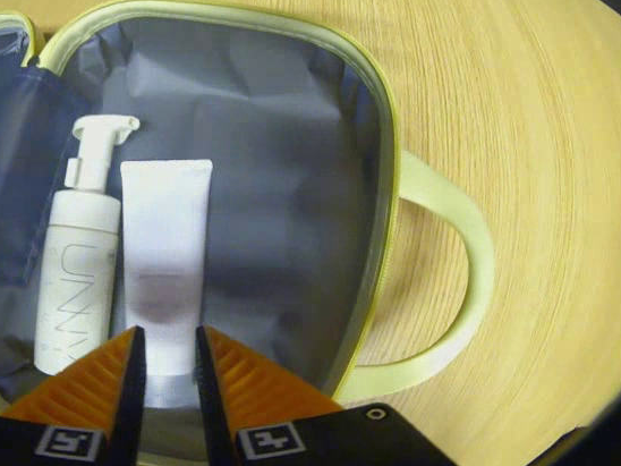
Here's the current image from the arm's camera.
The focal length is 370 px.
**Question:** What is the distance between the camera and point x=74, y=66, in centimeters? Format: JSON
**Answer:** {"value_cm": 18.1}

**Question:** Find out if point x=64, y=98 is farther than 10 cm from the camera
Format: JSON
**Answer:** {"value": true}

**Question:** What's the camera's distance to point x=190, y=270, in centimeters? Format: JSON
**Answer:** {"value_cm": 20.4}

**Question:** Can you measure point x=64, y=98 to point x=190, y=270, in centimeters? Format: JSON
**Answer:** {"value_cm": 15.3}

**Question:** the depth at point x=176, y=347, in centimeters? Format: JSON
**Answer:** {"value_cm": 19.3}

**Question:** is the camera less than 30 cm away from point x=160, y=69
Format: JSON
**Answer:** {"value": true}

